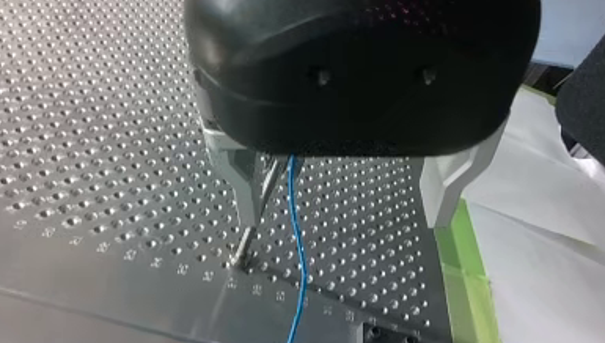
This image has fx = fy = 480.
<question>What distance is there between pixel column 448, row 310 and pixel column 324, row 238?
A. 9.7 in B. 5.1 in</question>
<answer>B</answer>
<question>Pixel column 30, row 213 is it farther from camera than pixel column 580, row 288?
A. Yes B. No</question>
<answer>B</answer>
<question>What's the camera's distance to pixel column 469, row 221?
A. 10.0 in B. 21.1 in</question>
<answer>B</answer>
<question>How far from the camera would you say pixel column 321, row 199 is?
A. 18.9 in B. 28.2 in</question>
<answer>A</answer>
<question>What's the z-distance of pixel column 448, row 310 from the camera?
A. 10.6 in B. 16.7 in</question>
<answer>B</answer>
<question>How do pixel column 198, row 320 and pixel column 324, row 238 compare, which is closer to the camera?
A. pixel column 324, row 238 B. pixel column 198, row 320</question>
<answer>B</answer>
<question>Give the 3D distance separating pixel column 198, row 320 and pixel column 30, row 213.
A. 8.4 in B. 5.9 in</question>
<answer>B</answer>
